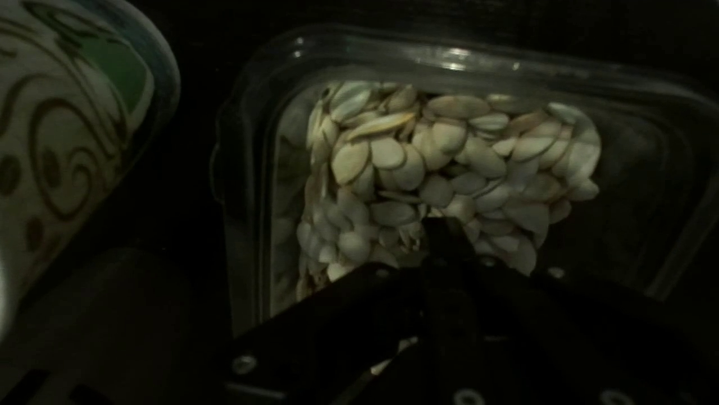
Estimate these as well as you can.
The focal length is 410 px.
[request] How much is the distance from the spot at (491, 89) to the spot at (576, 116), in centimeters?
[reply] 5.3 centimeters.
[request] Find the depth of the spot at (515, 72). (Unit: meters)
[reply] 0.101 meters.
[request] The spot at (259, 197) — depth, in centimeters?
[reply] 12.3 centimeters.
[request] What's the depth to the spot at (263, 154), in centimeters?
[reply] 11.6 centimeters.
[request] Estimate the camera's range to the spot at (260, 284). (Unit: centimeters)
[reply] 14.3 centimeters.
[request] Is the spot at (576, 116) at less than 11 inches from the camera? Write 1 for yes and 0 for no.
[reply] 1
